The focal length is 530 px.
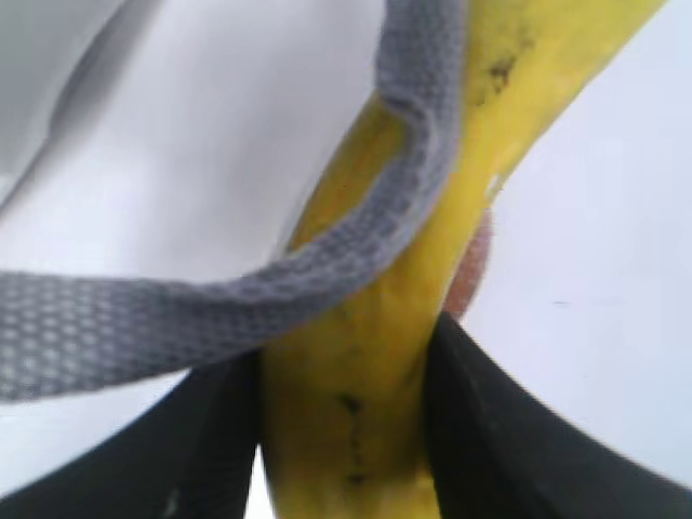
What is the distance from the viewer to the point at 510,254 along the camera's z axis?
0.25m

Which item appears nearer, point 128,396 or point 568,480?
point 568,480

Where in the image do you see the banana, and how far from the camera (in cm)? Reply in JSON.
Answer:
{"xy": [433, 249], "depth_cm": 9.6}

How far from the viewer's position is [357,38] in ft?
0.77

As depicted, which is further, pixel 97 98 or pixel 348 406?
pixel 97 98

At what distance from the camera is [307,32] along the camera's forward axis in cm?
23.2

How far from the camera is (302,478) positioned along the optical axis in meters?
0.10

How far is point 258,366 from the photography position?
0.10m

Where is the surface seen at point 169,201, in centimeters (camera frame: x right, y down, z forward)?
(-7.6, -1.6, 22.6)

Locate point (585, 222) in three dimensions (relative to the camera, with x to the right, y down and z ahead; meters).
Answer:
(0.111, -0.008, 0.250)

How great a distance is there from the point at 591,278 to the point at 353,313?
0.20m

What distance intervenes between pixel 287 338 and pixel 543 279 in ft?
0.60

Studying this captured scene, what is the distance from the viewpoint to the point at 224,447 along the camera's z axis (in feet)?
0.26

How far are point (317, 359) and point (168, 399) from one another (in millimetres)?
25

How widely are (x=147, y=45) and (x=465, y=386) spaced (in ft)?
0.66

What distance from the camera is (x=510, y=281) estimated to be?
0.25 m

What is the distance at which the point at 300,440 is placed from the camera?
99 mm

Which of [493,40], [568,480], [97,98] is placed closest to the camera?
[568,480]
